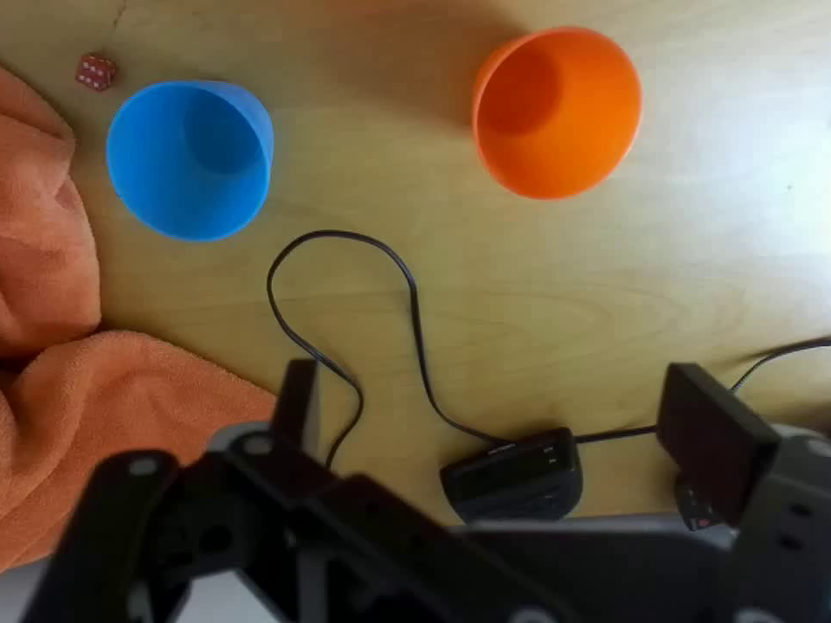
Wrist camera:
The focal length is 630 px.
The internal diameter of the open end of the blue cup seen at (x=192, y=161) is 7.1 cm.
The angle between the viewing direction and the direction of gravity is 27°.
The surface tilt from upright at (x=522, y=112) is 85°.
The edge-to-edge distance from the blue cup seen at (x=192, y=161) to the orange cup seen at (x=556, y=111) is 10.8 cm.
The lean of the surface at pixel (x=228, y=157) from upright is 88°.
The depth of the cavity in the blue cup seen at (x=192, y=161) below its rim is 8.2 cm.
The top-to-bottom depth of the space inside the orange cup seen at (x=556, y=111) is 8.1 cm.
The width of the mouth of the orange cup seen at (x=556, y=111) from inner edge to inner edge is 6.8 cm.
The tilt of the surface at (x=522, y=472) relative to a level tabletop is 48°.
